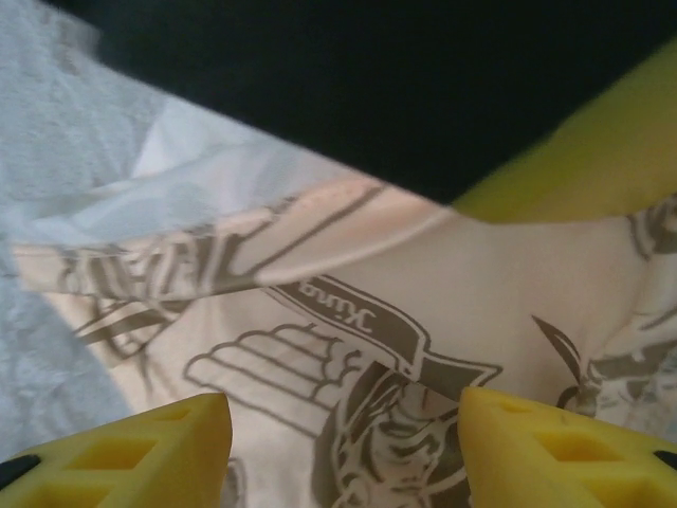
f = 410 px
### How much distance lies between the surface at column 276, row 458 and the surface at column 374, row 415, point to point?
a) 39 millimetres
b) 16 millimetres
c) 25 millimetres
a

### Report the depth value at the surface at column 306, row 368.
a) 151 millimetres
b) 904 millimetres
c) 498 millimetres
d) 274 millimetres
a

### Where along the depth axis is the surface at column 276, row 458, counting from the camera?
a) 266 millimetres
b) 481 millimetres
c) 147 millimetres
c

### For the surface at column 148, row 127 and the surface at column 331, row 383, whose distance to the camera is larger?
a) the surface at column 148, row 127
b) the surface at column 331, row 383
a

